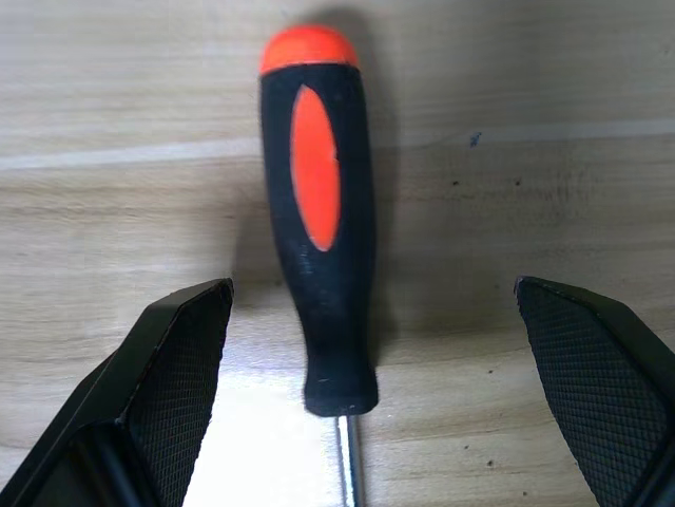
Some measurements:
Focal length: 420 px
- How far does the spot at <269, 109> lie from the point of view of this shot? Tell me briefly.
- Around 92 mm.
- Report the depth value at the orange-and-black screwdriver at <317, 211>. Tell me briefly.
- Depth: 91 mm.
- How far does the spot at <533, 211> lie from the point of view of this shot? Tell me briefly.
- Somewhere near 113 mm.
